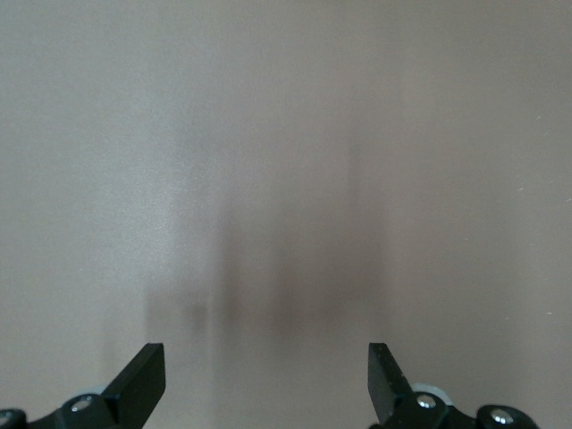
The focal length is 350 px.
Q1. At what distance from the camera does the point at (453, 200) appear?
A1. Approximately 9 inches

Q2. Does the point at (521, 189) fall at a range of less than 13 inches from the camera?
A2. Yep

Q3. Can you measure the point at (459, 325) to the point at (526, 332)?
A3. Approximately 2 inches

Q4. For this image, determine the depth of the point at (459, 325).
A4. Approximately 9 inches

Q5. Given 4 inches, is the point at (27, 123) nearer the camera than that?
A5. Nope

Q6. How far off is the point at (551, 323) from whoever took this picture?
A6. Approximately 9 inches

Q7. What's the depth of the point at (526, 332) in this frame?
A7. Approximately 9 inches

